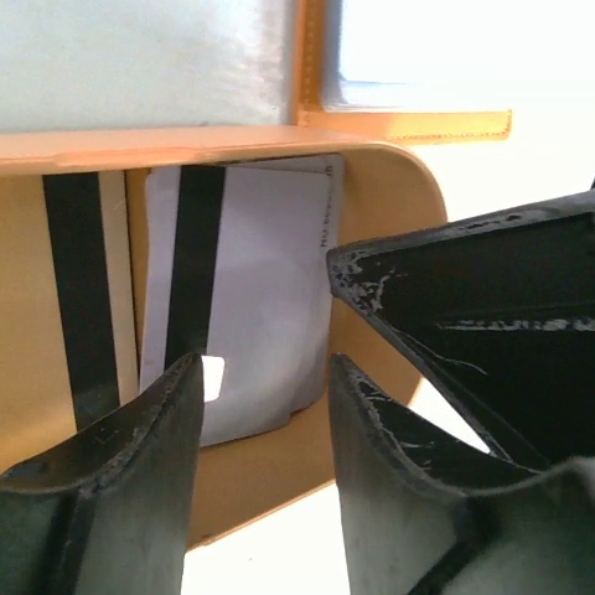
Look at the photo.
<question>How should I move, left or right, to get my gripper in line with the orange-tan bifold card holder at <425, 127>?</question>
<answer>right</answer>
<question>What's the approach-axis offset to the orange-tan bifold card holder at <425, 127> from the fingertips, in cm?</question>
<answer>8.0 cm</answer>
